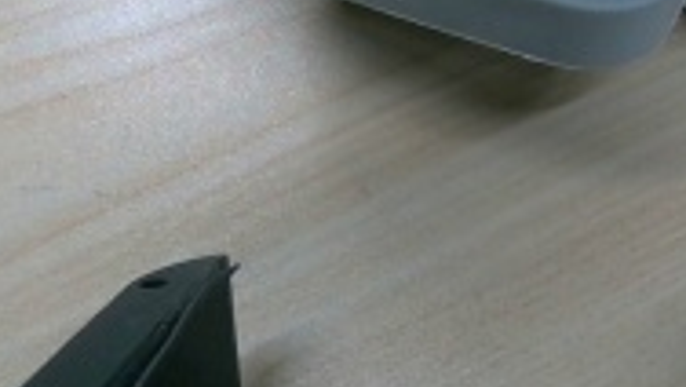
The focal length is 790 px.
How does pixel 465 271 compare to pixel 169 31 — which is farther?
pixel 169 31

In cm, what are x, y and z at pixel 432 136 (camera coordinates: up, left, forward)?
(0.9, -1.5, 13.4)

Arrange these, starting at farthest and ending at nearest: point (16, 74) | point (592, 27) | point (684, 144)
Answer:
point (16, 74) > point (684, 144) > point (592, 27)

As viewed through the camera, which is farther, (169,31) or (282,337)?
(169,31)

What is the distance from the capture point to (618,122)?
131 millimetres

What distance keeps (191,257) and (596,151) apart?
67 mm

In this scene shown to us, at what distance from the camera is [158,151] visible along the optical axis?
13.9cm

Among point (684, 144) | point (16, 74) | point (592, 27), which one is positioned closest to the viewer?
point (592, 27)

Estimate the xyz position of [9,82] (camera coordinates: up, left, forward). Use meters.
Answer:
(0.019, 0.058, 0.151)

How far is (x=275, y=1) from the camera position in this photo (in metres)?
0.156

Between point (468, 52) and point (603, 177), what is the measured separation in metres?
0.035

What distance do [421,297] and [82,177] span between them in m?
0.060

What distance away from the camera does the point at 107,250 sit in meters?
0.129

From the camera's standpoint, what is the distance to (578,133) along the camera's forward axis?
131 millimetres

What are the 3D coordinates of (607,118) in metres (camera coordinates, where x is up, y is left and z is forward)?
(0.013, -0.045, 0.131)

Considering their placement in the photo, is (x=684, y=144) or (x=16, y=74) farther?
(x=16, y=74)

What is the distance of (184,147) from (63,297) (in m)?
0.031

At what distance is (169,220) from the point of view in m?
0.131

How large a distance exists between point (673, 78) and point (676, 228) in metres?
0.031

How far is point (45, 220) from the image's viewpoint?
5.26 inches

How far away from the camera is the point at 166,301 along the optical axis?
8.3cm

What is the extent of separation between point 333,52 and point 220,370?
0.075m

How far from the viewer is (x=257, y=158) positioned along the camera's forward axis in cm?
13.6
